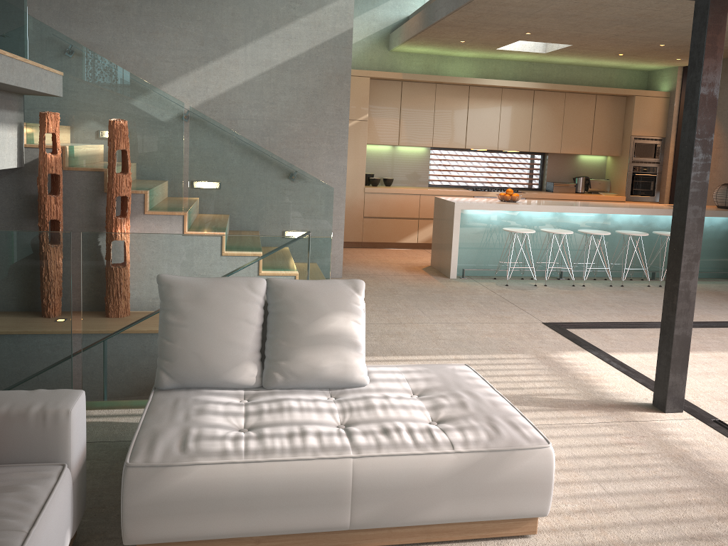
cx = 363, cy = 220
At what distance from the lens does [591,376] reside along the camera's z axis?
4.32m

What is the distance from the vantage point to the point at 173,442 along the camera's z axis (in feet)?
7.41

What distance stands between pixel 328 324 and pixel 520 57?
25.6 ft

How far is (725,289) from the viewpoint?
7.52 meters

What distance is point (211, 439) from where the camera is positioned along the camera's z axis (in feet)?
7.52

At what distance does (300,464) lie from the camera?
2220mm

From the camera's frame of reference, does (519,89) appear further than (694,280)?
Yes

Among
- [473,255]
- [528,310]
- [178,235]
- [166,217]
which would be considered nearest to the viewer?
[178,235]

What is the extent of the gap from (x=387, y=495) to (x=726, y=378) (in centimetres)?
332

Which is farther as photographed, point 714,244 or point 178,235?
point 714,244

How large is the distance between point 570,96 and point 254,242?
7.66m

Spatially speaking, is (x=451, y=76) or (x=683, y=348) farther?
(x=451, y=76)

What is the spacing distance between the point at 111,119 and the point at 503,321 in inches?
147

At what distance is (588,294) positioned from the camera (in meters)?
6.88

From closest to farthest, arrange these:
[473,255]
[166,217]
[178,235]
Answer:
[178,235], [166,217], [473,255]

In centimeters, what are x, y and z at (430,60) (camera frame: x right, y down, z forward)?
(103, -247, 972)

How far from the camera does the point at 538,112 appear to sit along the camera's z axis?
9.73m

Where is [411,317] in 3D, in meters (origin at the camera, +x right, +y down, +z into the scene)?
(0.42, 0.87, 5.61)

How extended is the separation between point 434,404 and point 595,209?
556 centimetres

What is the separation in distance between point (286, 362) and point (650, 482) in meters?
1.79

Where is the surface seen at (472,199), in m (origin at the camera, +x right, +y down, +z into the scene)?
(1.36, -0.26, 7.87)

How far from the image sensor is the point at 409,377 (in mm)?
3066

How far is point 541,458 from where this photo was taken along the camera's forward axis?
7.84 feet
